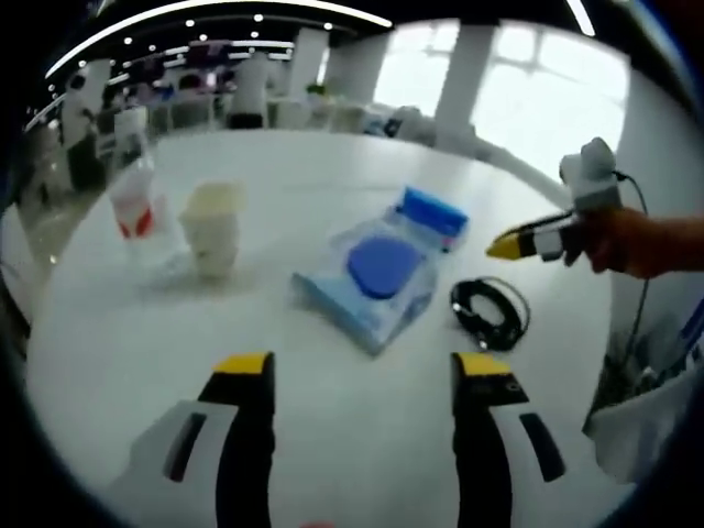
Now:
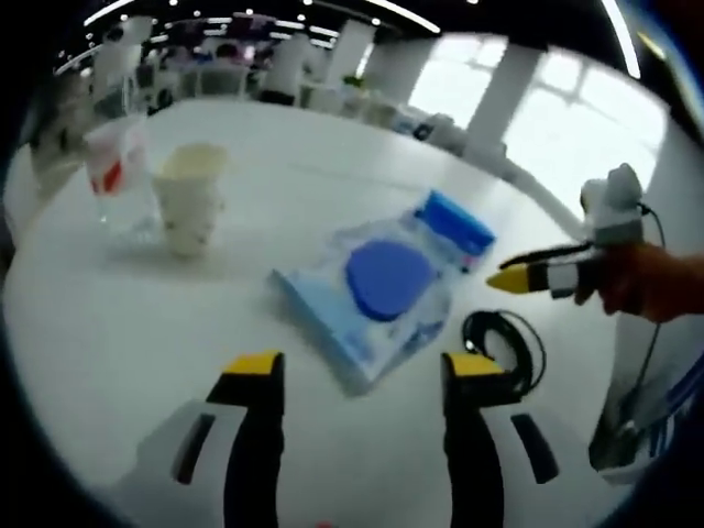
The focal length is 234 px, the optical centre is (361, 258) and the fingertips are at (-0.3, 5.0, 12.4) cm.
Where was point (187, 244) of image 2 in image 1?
[217, 267]
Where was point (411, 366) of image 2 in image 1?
[412, 330]
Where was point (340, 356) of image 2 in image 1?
[357, 328]
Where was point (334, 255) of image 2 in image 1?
[336, 255]
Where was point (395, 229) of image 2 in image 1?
[381, 226]
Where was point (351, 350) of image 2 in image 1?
[365, 322]
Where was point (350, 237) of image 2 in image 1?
[345, 238]
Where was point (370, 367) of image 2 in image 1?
[380, 333]
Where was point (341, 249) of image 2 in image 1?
[340, 249]
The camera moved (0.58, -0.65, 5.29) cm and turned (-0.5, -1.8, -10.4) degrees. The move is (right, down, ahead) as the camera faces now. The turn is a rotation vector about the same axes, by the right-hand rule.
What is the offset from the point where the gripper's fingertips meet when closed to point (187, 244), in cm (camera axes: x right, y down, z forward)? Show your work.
Same point in image 1: (217, 267)
Lens distortion: too large to triangulate
Depth ≈ 14.7 cm
Right of the camera ≈ -13.7 cm
Down from the camera ≈ -1.1 cm
From the fingertips = (right, down, depth) - fingertips = (-13.7, -1.1, 14.7) - (-0.3, 5.0, 12.4) = (-13.4, -6.1, 2.3) cm
Would the fingertips close on that exact spot? no
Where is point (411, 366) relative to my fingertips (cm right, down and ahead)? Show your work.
Same point in image 1: (412, 330)
Lens distortion: too large to triangulate
Depth ≈ 16.3 cm
Right of the camera ≈ 3.9 cm
Down from the camera ≈ 8.3 cm
From the fingertips = (right, down, depth) - fingertips = (3.9, 8.3, 16.3) - (-0.3, 5.0, 12.4) = (4.2, 3.3, 3.9) cm
Would the fingertips close on that exact spot? no
